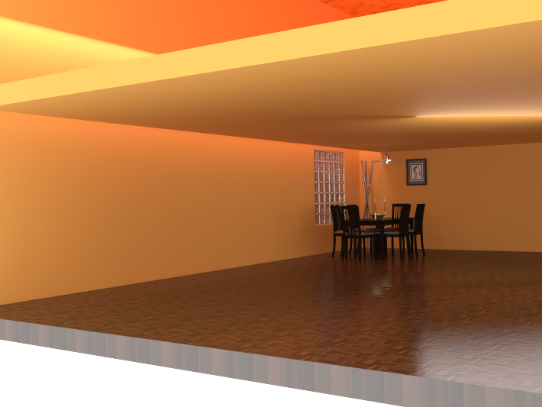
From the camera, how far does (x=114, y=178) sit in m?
7.35

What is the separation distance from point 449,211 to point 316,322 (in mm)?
7084

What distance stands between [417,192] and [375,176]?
2.72 ft

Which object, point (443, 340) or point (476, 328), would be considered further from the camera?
point (476, 328)

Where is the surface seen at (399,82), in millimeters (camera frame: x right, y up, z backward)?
(892, 843, -4726)

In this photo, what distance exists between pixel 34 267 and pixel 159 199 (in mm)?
1883

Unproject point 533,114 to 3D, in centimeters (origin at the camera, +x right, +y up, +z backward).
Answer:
(264, 89, -691)

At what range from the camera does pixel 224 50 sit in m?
4.12

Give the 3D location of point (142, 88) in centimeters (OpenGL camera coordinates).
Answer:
(-91, 81, -474)

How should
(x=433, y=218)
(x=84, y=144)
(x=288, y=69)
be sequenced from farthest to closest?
(x=433, y=218)
(x=84, y=144)
(x=288, y=69)

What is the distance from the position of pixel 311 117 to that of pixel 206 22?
2.80 m

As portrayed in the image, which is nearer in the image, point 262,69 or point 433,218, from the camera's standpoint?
point 262,69

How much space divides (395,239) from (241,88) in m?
7.75

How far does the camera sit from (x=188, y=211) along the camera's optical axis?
838 centimetres

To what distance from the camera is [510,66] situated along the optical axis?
426cm

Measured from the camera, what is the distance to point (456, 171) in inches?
451

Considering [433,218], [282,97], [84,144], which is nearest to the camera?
[282,97]

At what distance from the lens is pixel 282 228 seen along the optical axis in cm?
1021

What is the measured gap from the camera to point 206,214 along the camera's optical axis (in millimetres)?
8678

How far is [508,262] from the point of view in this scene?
9227 mm

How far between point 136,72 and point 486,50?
7.31 feet

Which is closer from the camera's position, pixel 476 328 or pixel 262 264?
pixel 476 328

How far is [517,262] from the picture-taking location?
30.2ft
